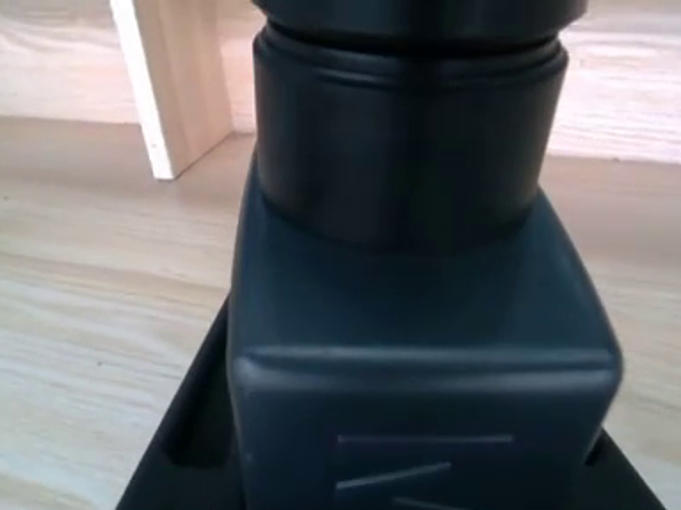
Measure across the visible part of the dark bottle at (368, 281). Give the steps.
Actual span ≈ 3.8 cm
Edges: (233, 281), (589, 281)
Apparent span = 589 − 233 = 356 px
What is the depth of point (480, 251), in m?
0.067
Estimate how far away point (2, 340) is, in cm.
31.2
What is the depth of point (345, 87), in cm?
5.7
